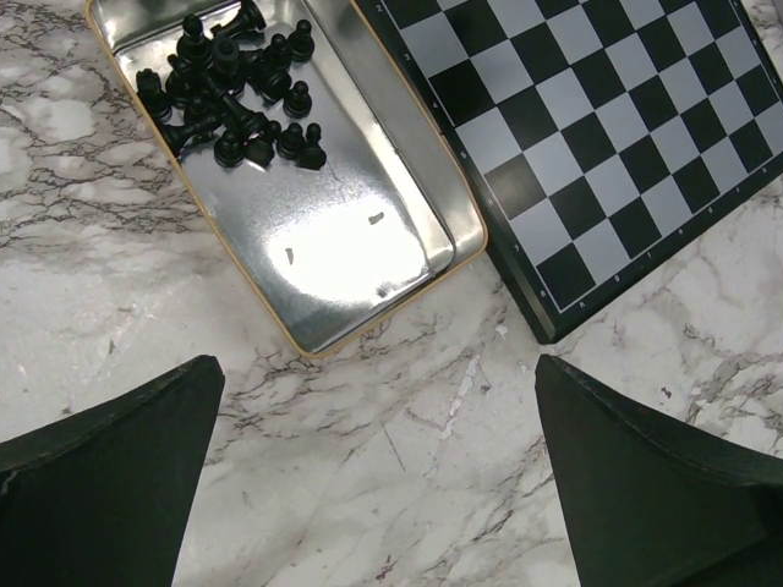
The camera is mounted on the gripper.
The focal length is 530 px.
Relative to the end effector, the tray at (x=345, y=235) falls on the left.
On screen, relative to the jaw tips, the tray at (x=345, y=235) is higher.
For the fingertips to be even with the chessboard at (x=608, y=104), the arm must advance 24 cm.
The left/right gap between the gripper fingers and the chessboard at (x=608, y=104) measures 14 cm right.
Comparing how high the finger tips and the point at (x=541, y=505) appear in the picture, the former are higher.
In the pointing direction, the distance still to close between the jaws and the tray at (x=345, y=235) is 14 cm.
